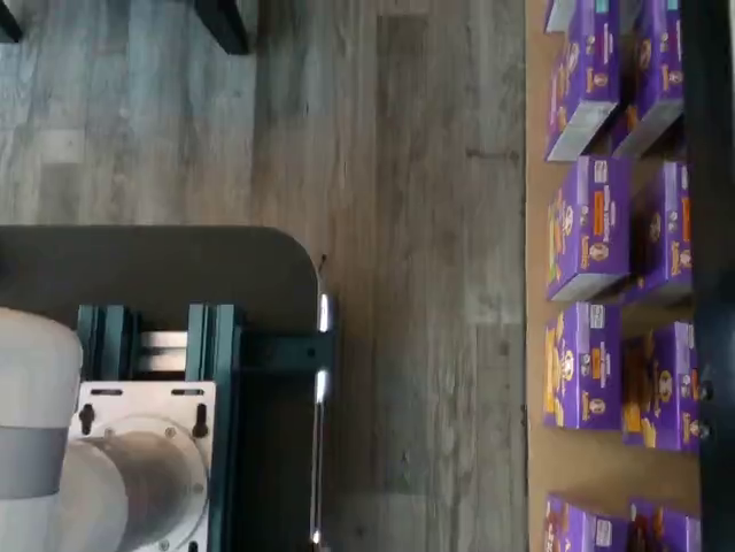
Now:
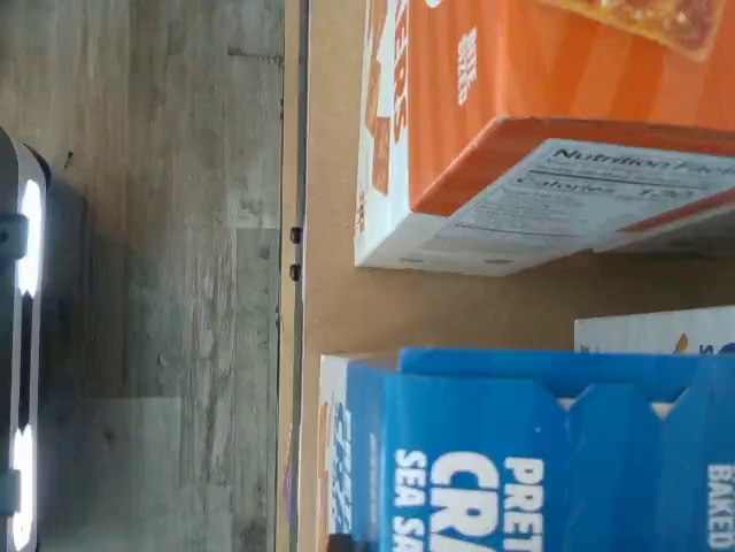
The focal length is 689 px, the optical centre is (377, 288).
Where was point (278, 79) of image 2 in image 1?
[514, 178]
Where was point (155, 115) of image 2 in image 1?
[399, 219]
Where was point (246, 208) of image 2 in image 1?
[484, 304]
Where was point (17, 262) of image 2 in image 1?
[318, 374]
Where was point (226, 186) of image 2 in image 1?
[466, 284]
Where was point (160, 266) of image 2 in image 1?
[404, 362]
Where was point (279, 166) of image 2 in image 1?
[517, 262]
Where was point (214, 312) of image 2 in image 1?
[455, 409]
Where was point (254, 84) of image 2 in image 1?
[491, 184]
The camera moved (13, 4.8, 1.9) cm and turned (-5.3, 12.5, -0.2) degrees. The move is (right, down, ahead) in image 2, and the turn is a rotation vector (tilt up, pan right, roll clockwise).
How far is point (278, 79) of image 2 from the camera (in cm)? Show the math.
Same point in image 1: (514, 178)
Lens distortion: small
Without the rotation = (514, 178) rotated by (5.3, -12.5, 0.2) degrees = (363, 114)
Disparity in x = 363 - 278 = 85 px
Pixels from centre = 363 - 377 = -14 px
Depth = (focal length × move right - pixels from centre × move ahead) / disparity = (689 × 13 - (-14) × 1.9) / 85 = (8957 - (-26.6)) / 85 = 8983.6 / 85 = 105.7 cm
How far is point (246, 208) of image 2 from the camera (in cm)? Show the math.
Same point in image 1: (484, 304)
Lens distortion: small
Without the rotation = (484, 304) rotated by (5.3, -12.5, 0.2) degrees = (333, 240)
Disparity in x = 333 - 246 = 87 px
Pixels from centre = 333 - 377 = -44 px
Depth = (focal length × move right - pixels from centre × move ahead) / disparity = (689 × 13 - (-44) × 1.9) / 87 = (8957 - (-83.6)) / 87 = 9040.6 / 87 = 103.9 cm
